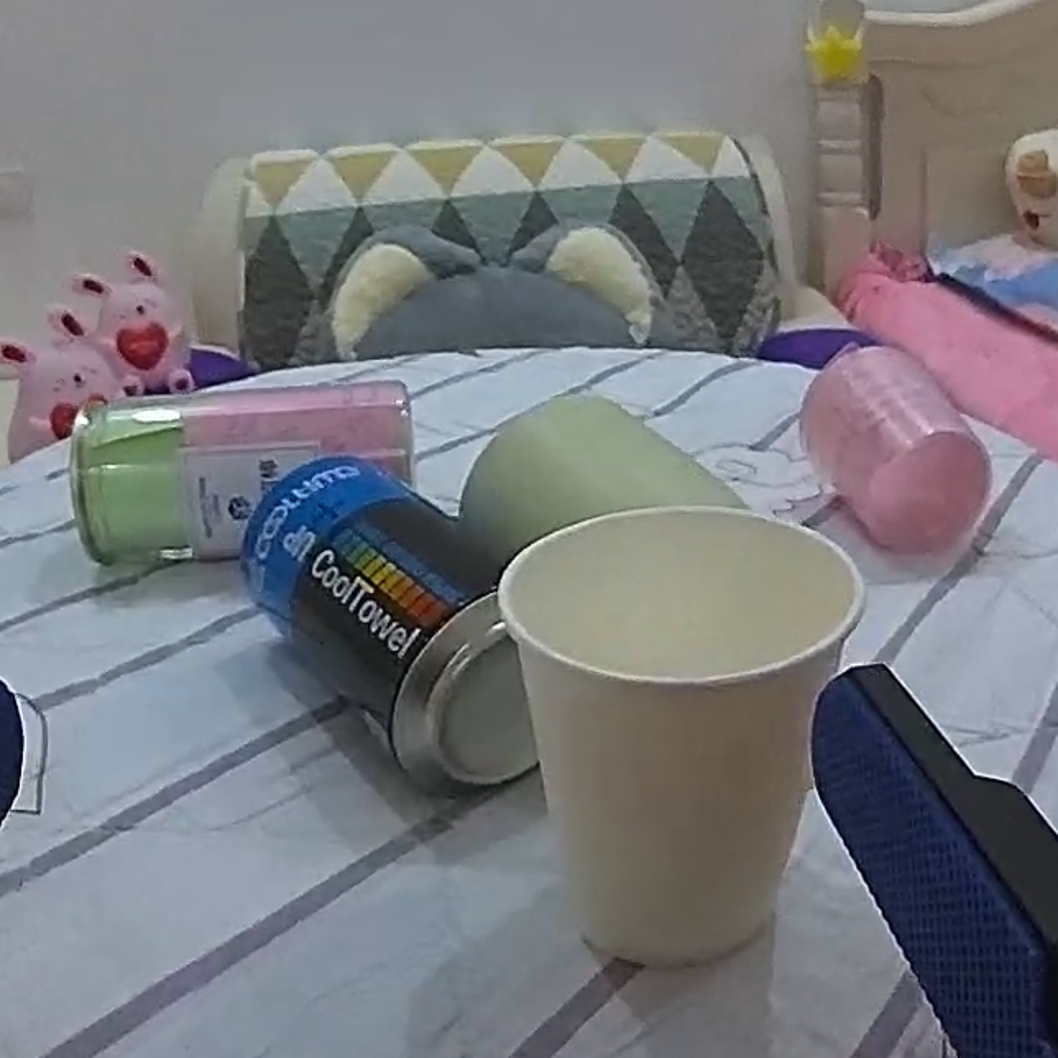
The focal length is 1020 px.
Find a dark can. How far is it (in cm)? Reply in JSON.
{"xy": [363, 572], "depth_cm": 27.4}
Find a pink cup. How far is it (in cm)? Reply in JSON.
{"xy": [884, 431], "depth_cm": 35.2}
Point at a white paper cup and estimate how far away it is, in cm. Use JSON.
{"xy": [682, 639], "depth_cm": 21.9}
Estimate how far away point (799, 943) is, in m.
0.192
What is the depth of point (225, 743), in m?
0.285
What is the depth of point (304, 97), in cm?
136.6
